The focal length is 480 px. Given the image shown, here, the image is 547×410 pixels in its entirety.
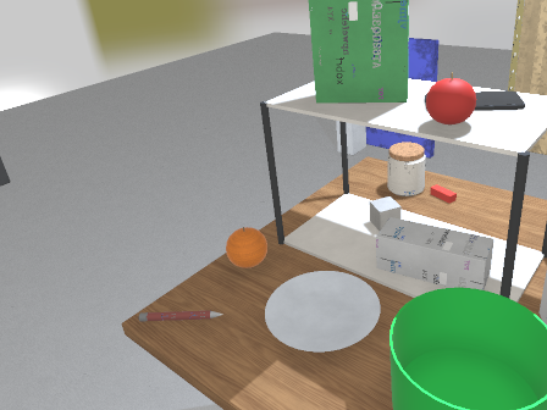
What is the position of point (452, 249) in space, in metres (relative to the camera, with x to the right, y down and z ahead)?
(0.302, 0.075, 0.796)

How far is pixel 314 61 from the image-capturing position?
79.3 centimetres

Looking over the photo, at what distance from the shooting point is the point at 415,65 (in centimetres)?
253.2

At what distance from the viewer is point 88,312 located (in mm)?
1935

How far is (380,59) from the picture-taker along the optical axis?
76.1cm

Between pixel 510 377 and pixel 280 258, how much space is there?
46.5cm

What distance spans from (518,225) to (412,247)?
224mm

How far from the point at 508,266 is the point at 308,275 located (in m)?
0.36

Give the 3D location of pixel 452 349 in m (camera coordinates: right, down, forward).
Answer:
(0.268, 0.216, 0.713)

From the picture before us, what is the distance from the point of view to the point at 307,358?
74.4cm

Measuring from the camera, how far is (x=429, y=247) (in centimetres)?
81.0

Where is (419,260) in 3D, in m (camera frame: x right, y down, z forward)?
(0.256, 0.097, 0.830)

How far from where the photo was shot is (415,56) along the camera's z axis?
8.234 ft

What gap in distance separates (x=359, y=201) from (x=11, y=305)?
1.60m

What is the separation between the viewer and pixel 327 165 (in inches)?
110.74

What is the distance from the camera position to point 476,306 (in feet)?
2.19
